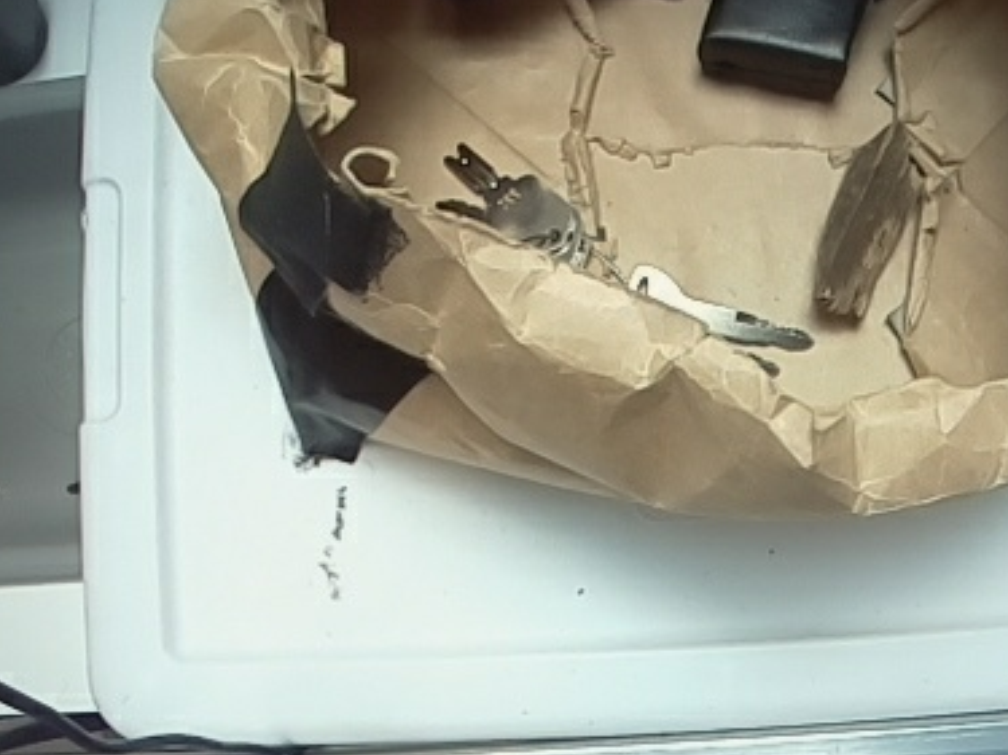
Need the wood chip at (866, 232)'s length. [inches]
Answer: roughly 2.6 inches
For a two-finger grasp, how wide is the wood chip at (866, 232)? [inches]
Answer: roughly 1.0 inches
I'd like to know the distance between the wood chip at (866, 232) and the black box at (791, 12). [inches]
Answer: roughly 2.8 inches
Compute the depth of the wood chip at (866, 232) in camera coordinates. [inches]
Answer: roughly 11.1 inches
